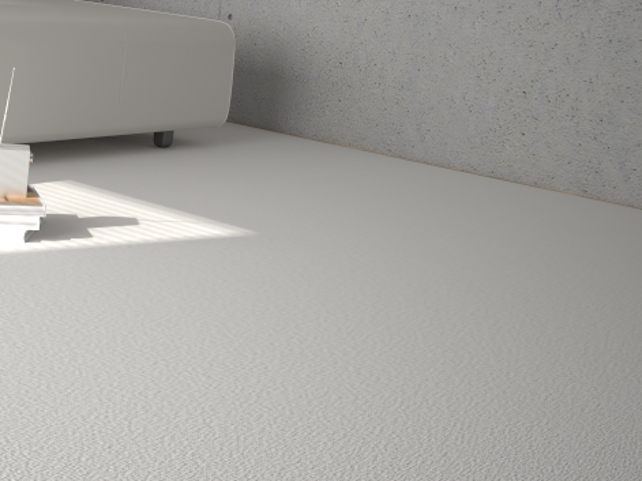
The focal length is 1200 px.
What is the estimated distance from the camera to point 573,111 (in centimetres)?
482

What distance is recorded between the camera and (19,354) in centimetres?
234

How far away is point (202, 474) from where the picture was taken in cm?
195

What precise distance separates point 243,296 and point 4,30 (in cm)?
152

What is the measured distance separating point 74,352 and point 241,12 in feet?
11.4

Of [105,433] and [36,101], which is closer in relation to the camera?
[105,433]

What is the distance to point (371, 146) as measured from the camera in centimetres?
535

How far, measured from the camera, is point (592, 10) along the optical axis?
4.72 m

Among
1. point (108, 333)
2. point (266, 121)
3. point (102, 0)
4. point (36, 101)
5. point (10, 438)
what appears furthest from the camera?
point (102, 0)

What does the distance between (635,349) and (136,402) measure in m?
1.27

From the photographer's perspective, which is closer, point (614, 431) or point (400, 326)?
point (614, 431)

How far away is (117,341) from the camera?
250cm

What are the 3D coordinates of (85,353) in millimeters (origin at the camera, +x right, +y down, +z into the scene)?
(-465, 223, 2400)

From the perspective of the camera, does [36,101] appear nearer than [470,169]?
Yes

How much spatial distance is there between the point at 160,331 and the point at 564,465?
87 centimetres

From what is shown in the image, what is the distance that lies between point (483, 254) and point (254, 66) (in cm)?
229

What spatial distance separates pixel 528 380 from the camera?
2.60 metres

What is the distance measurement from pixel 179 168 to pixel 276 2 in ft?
4.62

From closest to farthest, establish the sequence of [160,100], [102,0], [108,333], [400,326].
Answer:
1. [108,333]
2. [400,326]
3. [160,100]
4. [102,0]

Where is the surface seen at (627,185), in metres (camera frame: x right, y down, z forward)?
(1.16, -0.22, 4.75)

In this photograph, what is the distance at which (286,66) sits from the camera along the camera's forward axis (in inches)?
218

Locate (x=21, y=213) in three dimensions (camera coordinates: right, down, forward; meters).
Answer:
(-0.79, -0.07, 3.15)

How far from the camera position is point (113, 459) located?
195cm
